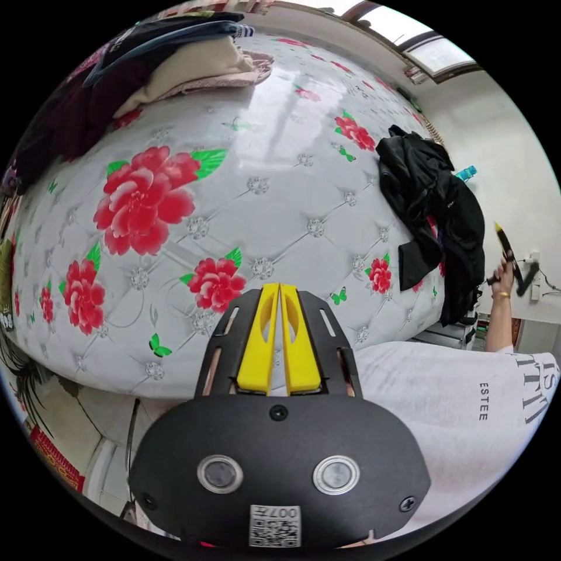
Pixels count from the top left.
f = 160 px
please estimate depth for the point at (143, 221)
Approximately 197 mm.
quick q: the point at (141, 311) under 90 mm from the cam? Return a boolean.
False
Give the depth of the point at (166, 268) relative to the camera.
Approximately 213 mm.
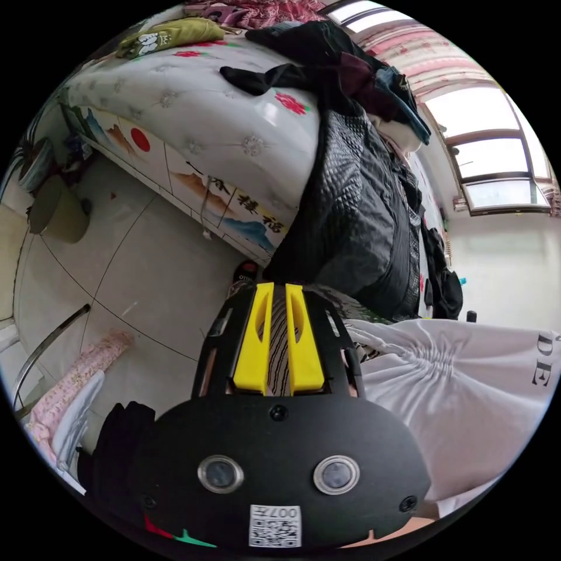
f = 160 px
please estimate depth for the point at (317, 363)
Approximately 69 mm.
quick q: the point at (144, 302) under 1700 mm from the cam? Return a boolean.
True
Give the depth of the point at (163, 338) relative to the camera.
Approximately 801 mm.
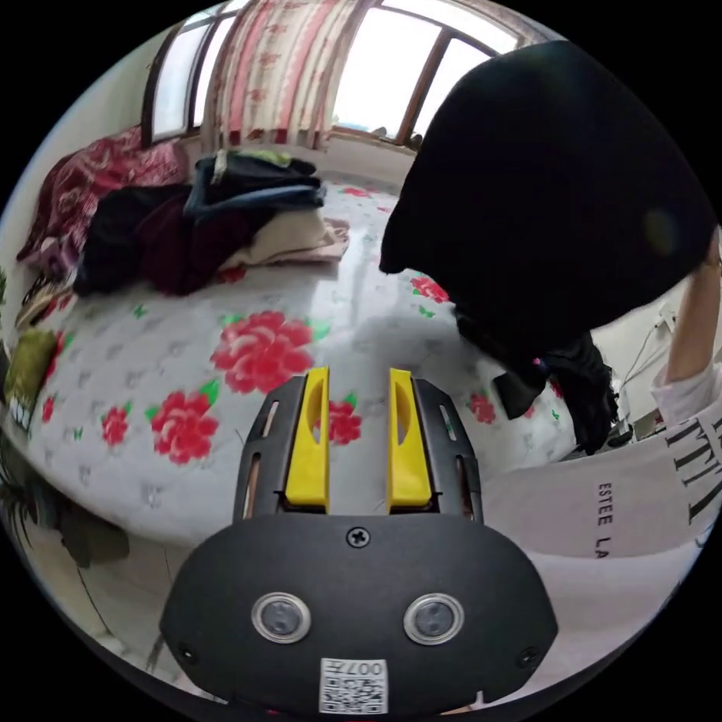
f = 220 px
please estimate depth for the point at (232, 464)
Approximately 282 mm.
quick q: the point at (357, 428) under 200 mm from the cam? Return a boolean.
False
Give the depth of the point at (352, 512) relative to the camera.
Approximately 283 mm.
